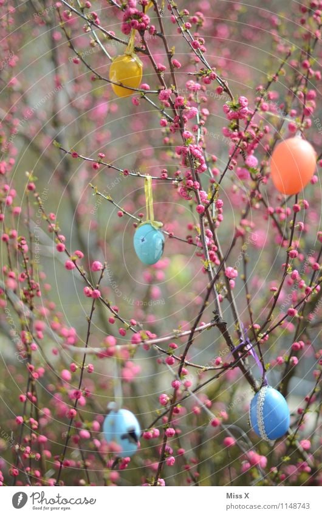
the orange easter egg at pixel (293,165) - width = 4.8 centimetres
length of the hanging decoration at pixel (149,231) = 9.0 centimetres
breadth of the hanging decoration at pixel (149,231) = 2.7 centimetres
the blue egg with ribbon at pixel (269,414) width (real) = 3.9 centimetres
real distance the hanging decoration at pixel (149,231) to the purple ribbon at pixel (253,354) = 16.4 centimetres
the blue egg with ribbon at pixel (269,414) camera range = 78.9 centimetres
